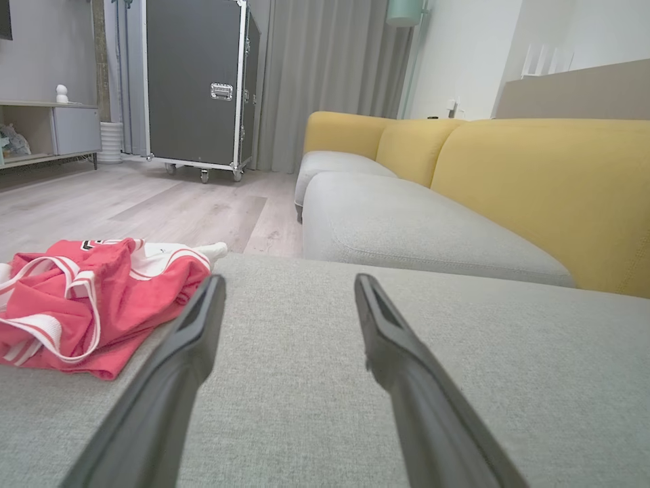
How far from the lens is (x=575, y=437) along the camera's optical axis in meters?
0.249

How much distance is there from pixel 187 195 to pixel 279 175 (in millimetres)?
1350

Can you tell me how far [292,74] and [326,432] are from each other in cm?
378.2

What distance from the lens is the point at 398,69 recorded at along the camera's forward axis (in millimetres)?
3586

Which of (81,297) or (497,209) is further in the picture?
(497,209)

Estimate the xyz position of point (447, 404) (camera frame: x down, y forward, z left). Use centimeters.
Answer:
(3.2, 6.7, -2.5)

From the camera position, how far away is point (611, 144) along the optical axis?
32.61 inches

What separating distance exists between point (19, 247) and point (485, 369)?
158.4 cm

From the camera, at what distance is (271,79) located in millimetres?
3475

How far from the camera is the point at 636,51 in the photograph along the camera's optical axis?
1406 mm

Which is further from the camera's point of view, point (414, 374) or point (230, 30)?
point (230, 30)

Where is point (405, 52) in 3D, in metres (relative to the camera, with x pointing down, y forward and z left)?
(-1.956, 3.543, -0.811)

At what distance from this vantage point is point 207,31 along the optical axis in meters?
2.289

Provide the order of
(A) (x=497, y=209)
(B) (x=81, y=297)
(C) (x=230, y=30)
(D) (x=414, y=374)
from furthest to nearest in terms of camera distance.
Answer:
(C) (x=230, y=30) > (A) (x=497, y=209) > (B) (x=81, y=297) > (D) (x=414, y=374)

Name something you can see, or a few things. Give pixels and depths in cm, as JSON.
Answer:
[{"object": "black wheeled case", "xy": [196, 82], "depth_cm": 239.6}]

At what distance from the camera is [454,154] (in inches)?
62.82

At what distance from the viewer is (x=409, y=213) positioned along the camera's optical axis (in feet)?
3.137

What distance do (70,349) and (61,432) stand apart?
0.199 feet
